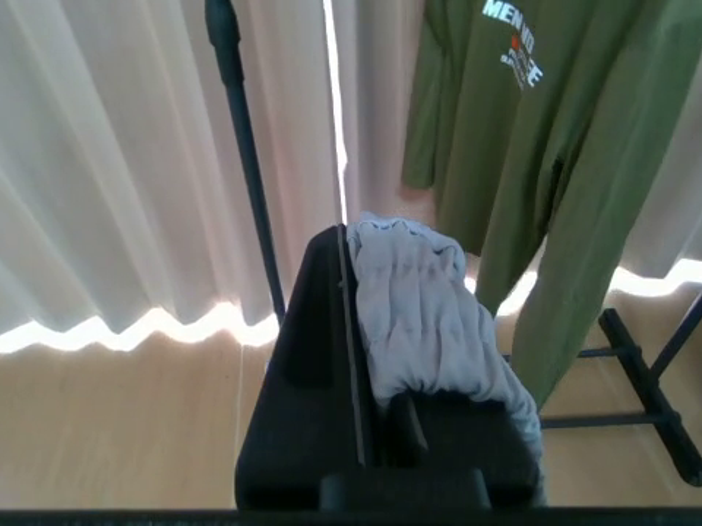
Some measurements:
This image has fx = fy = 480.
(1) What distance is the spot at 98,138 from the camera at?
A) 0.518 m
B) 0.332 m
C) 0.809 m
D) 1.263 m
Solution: C
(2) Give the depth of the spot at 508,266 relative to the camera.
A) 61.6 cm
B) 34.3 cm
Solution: A
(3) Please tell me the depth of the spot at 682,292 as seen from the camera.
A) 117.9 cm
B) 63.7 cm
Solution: A
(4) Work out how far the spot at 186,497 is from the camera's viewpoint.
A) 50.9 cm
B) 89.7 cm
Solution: B
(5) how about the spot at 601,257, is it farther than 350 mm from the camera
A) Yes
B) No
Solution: A
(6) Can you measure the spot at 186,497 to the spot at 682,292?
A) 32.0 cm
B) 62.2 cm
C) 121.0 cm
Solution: C
